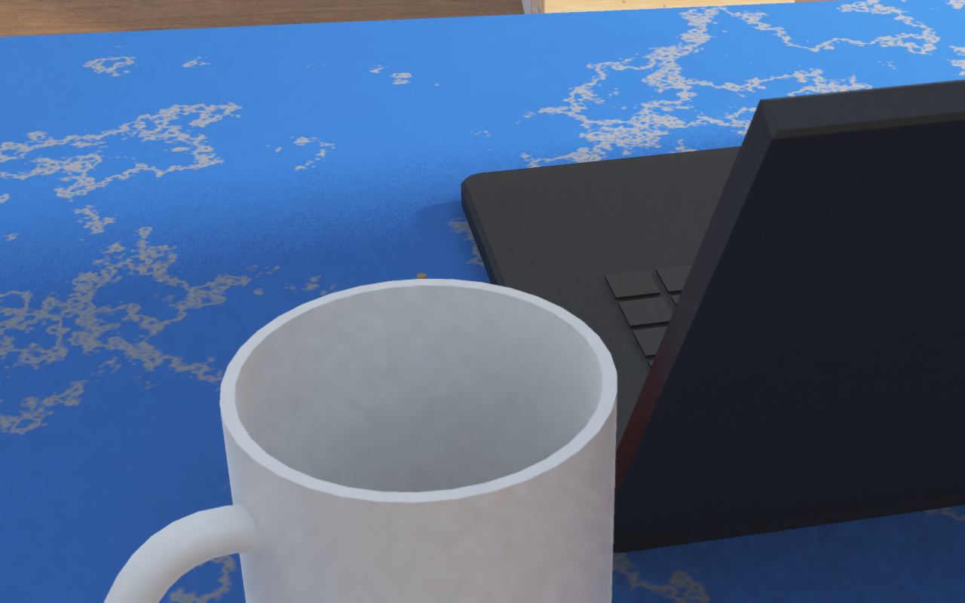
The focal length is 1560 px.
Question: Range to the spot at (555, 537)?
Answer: 308mm

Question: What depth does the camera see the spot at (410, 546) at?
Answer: 296mm

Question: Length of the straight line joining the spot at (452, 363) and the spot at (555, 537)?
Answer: 72mm

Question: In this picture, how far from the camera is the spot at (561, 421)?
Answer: 359mm

